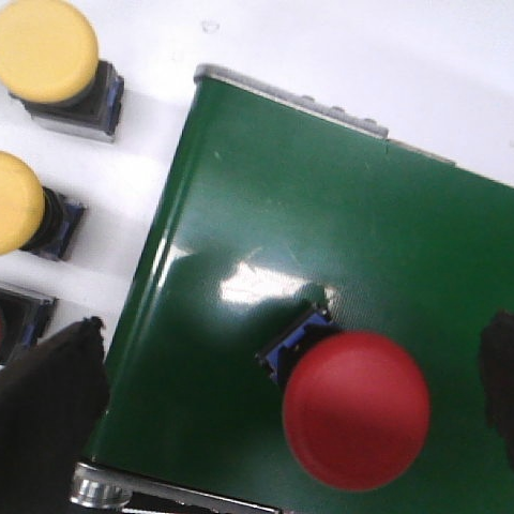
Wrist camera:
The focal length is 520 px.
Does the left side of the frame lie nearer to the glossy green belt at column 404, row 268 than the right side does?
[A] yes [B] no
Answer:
B
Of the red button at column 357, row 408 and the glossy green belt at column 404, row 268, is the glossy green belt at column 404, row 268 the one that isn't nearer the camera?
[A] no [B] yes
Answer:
B
